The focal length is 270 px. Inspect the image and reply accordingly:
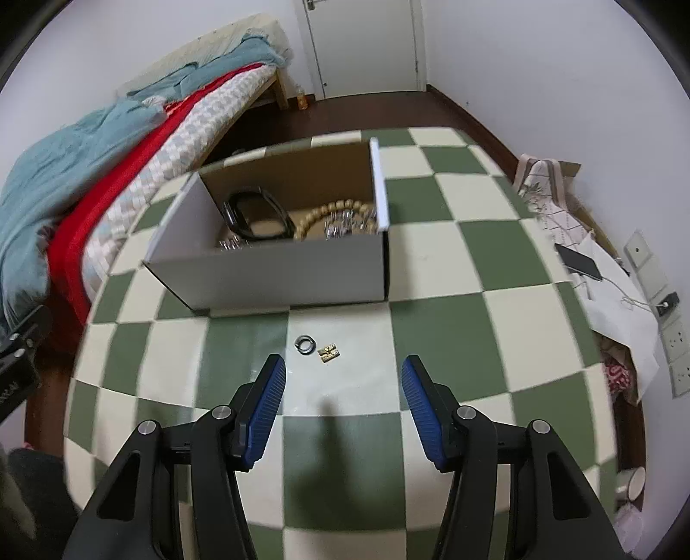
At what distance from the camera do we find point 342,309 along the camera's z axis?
0.195 m

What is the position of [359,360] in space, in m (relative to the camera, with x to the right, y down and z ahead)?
(0.011, 0.045, 0.173)

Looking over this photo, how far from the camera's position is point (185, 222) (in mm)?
205

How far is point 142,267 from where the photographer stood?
10.46 inches

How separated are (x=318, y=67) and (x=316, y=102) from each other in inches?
12.50

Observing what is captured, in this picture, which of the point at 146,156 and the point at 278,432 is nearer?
the point at 278,432

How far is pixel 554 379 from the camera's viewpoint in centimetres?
13.8

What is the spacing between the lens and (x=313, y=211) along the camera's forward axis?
24.6 centimetres

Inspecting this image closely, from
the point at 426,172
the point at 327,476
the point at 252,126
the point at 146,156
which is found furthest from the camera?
the point at 252,126

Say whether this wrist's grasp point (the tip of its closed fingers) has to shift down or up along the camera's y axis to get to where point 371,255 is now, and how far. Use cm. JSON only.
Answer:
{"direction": "up", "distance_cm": 5.8}

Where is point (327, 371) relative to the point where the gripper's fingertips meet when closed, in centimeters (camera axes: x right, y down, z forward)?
(-1.1, 1.6, 4.2)

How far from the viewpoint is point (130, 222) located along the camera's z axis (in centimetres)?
37.0

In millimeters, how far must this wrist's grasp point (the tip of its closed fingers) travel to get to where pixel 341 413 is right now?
47

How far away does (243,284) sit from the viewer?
17.8cm

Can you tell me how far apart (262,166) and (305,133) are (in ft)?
4.691

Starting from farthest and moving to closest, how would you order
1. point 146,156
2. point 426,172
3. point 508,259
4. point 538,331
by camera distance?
1. point 146,156
2. point 426,172
3. point 508,259
4. point 538,331

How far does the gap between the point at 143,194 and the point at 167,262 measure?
42.3 centimetres

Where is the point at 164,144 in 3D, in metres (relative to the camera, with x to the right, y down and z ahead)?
(-0.482, -0.402, 0.513)

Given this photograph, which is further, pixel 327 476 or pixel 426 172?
pixel 426 172

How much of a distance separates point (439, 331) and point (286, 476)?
0.463 feet

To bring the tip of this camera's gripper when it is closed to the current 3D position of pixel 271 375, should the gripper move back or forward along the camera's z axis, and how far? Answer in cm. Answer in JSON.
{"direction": "back", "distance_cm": 3.8}

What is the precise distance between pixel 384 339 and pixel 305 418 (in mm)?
75

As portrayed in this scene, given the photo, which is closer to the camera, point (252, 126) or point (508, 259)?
point (508, 259)

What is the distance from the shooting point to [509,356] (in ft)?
0.510

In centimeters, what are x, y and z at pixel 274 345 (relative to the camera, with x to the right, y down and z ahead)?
(-5.0, 3.8, 18.7)

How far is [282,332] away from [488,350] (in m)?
0.148

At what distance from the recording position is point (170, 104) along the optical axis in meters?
1.166
